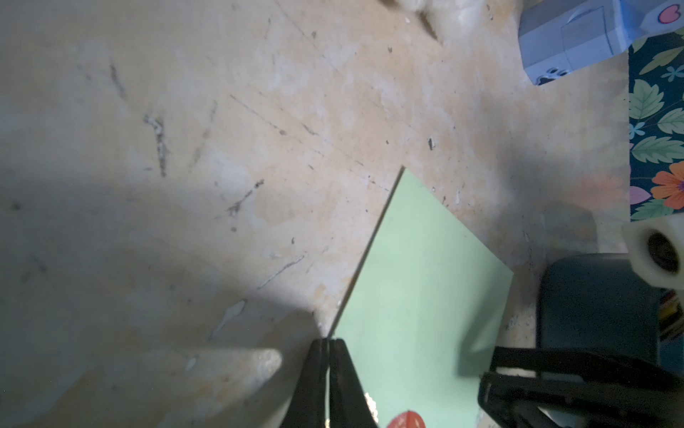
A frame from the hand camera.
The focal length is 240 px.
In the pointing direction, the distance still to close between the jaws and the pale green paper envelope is 3.1 centimeters.
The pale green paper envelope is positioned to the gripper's right.
